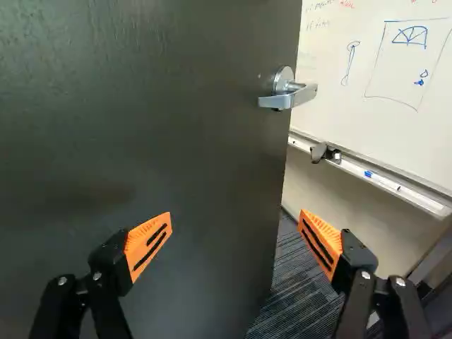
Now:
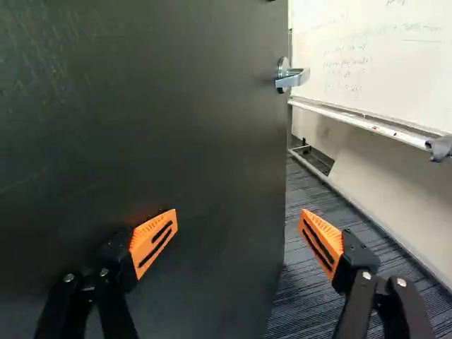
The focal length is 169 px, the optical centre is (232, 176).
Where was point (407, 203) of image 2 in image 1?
[313, 198]
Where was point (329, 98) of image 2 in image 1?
hidden
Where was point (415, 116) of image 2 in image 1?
[305, 127]
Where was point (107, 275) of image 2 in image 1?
on the gripper
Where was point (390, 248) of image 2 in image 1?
hidden
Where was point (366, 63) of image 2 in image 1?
hidden
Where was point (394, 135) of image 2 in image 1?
[293, 143]
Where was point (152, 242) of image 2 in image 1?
on the gripper
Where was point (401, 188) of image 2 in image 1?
[308, 186]
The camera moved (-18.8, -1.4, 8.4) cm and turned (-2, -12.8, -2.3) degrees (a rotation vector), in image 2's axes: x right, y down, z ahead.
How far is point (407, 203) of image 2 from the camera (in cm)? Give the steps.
Match in image 1: (313, 198)
Lens distortion: too large to triangulate
Estimated depth ≈ 90.8 cm
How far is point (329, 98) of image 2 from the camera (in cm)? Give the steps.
Match in image 1: hidden, so can't triangulate
Estimated depth ≈ 117.9 cm
